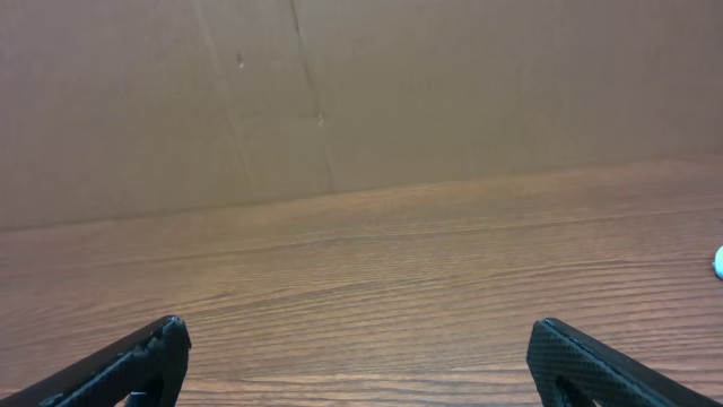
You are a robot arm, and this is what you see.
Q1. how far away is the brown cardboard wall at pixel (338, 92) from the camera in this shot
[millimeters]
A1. Seen from the camera, the brown cardboard wall at pixel (338, 92) lies at a depth of 571 mm.

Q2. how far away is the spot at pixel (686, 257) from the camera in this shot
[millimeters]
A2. Seen from the camera, the spot at pixel (686, 257) lies at a depth of 362 mm.

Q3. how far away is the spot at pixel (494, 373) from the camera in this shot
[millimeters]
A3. Seen from the camera, the spot at pixel (494, 373) lies at a depth of 283 mm.

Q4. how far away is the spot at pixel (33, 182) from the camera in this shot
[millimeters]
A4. Seen from the camera, the spot at pixel (33, 182) lies at a depth of 696 mm.

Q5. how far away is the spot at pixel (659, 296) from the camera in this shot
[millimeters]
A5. Seen from the camera, the spot at pixel (659, 296) lies at a depth of 323 mm.

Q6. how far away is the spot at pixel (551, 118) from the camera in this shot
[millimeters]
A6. Seen from the camera, the spot at pixel (551, 118) lies at a depth of 560 mm.

